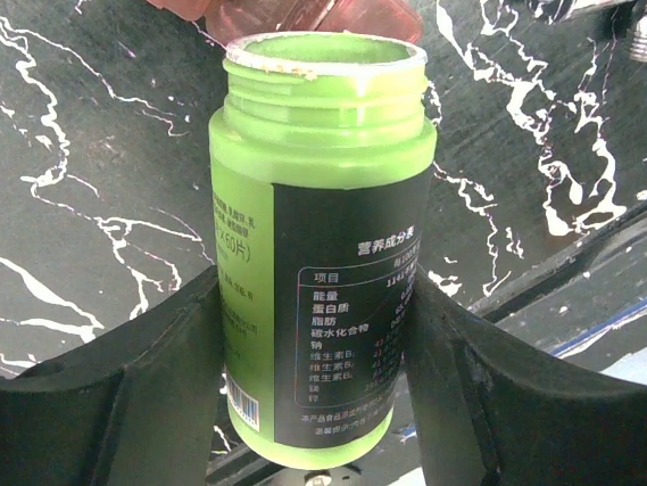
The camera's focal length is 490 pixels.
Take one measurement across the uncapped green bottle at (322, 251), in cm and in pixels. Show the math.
True size ≈ 4.5 cm
Edge pixels: (216, 251), (419, 251)
Apparent size = 419 - 216 = 203 px
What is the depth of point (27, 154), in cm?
16.9
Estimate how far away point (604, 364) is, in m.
0.356
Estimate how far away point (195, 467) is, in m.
0.108
